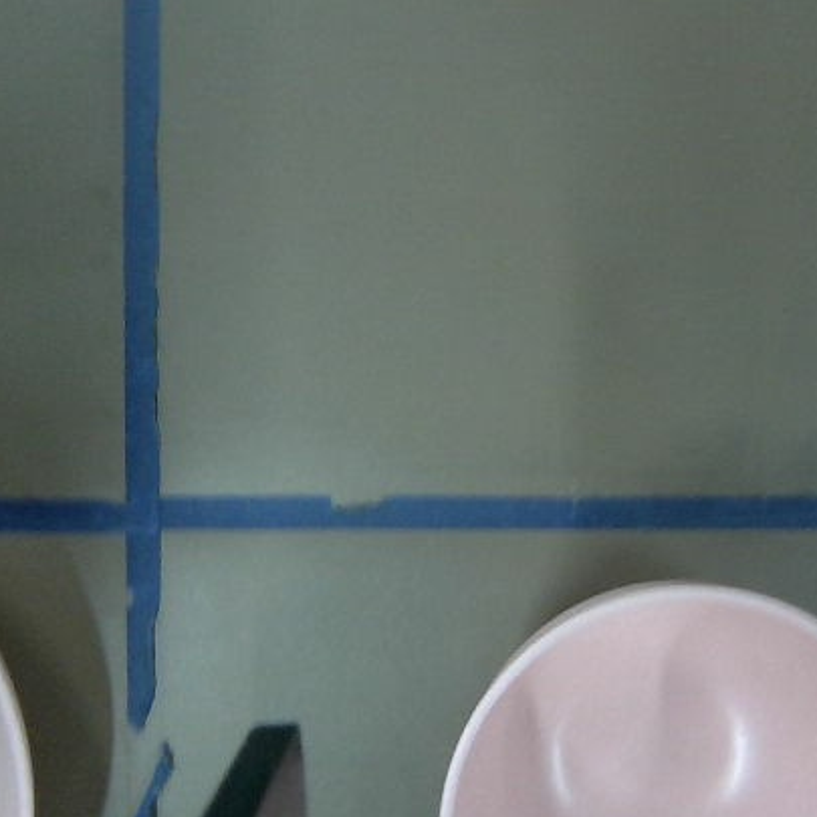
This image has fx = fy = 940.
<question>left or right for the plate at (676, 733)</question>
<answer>Right</answer>
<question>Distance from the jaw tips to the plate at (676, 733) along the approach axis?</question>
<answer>Around 11.3 cm</answer>
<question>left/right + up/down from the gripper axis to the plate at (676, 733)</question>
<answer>Right: 3.6 cm and down: 5.2 cm</answer>
